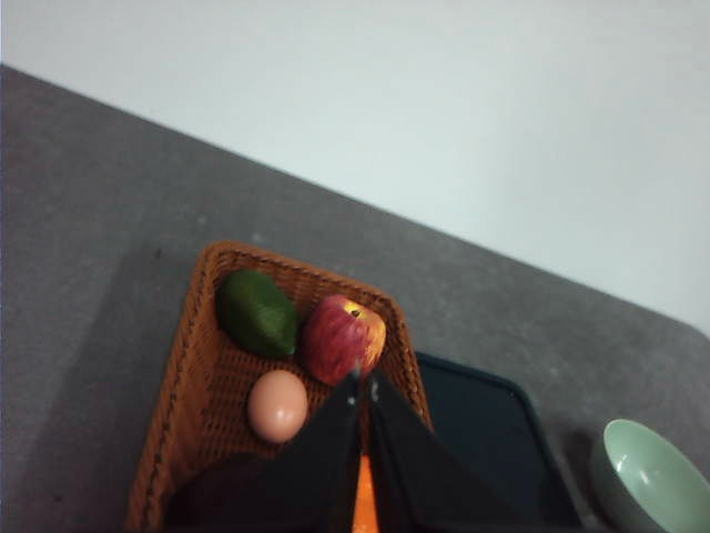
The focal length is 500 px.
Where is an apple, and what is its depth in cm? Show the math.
Position in the image: (344, 333)
Edge pixels: (322, 381), (360, 306)
Apparent span = sqrt((360 - 322)^2 + (381 - 306)^2) = 84 px
True span: about 7.1 cm
Depth = focal length * true span / apparent span = 500 * 7.1 / 84 = 42.3 cm
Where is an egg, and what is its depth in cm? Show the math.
Position in the image: (277, 405)
Edge pixels: (266, 440), (288, 372)
Apparent span = sqrt((288 - 266)^2 + (440 - 372)^2) = 71 px
True span: about 5.3 cm
Depth = focal length * true span / apparent span = 500 * 5.3 / 71 = 37.3 cm
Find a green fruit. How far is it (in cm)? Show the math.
Position in the image: (257, 315)
Edge pixels: (224, 281), (294, 351)
Apparent span = sqrt((294 - 224)^2 + (351 - 281)^2) = 99 px
True span: about 8.2 cm
Depth = focal length * true span / apparent span = 500 * 8.2 / 99 = 41.4 cm
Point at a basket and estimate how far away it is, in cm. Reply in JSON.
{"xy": [198, 428], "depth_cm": 34.8}
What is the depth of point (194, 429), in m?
0.338
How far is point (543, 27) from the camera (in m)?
0.682
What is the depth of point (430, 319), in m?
0.629
